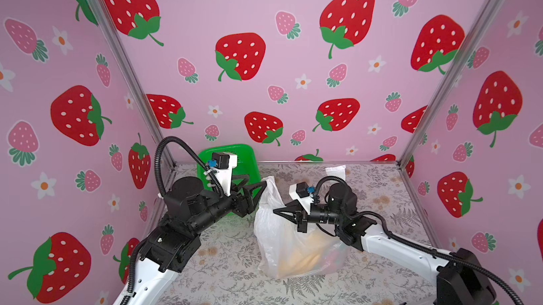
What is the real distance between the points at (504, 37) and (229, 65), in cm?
87.0
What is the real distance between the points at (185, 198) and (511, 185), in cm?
87.4
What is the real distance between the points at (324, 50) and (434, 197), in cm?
74.5
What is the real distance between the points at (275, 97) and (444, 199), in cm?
79.8
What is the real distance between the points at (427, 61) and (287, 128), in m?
0.589
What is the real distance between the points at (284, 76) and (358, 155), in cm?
57.0
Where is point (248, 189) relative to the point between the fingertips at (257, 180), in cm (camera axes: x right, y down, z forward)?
-1.3, 2.2, -8.7
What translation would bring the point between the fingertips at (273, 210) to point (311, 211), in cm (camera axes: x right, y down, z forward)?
10.6, -0.2, -4.4
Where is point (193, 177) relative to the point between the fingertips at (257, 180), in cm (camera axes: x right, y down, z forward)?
-11.2, -0.2, -14.7
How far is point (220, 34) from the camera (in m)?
0.836
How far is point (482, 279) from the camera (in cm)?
45.4
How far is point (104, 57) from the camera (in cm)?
79.2
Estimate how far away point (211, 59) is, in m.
0.890
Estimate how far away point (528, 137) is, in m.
0.646
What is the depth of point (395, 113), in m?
1.067
